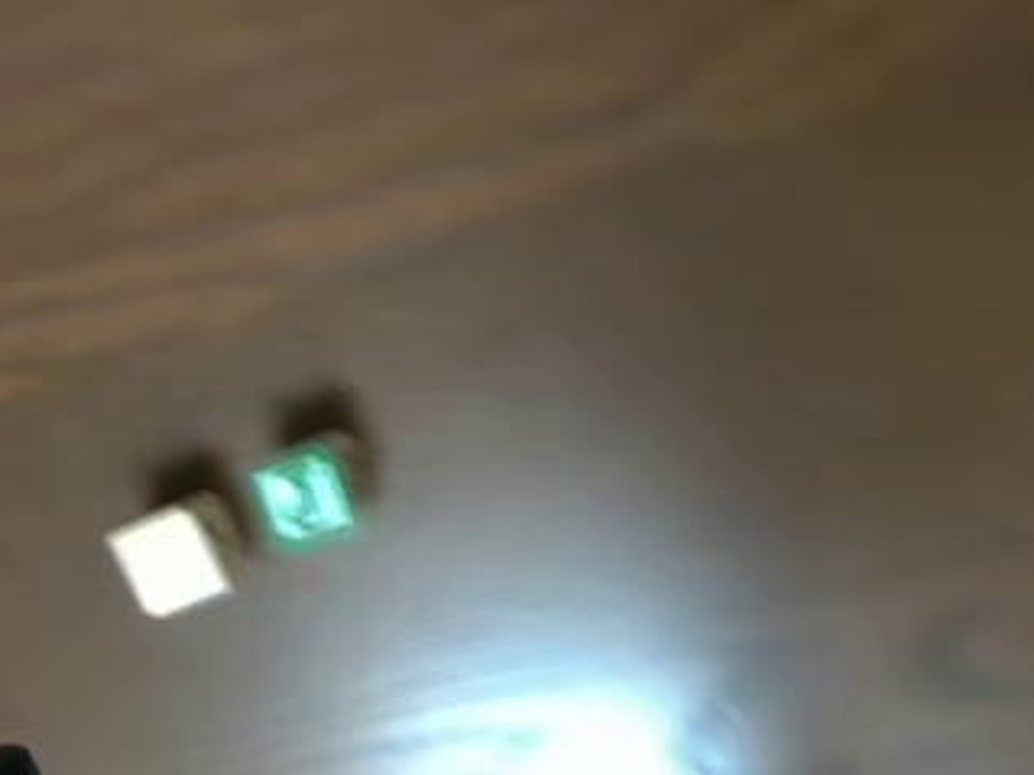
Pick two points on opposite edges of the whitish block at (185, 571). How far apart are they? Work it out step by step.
Real size ≈ 3.4 cm
Opposite edges: (161, 511), (199, 604)
Size in the image = √((199 − 161)² + (604 − 511)²) = 100 px
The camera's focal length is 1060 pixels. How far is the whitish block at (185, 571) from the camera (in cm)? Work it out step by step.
Distance = focal length × real size ÷ size in the image = 1060 × 3.4 ÷ 100 = 36.0 cm
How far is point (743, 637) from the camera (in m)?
0.378
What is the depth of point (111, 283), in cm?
37.0
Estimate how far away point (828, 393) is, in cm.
36.2
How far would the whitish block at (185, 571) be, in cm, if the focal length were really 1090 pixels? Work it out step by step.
Distance = focal length × real size ÷ size in the image = 1090 × 3.4 ÷ 100 = 37.1 cm
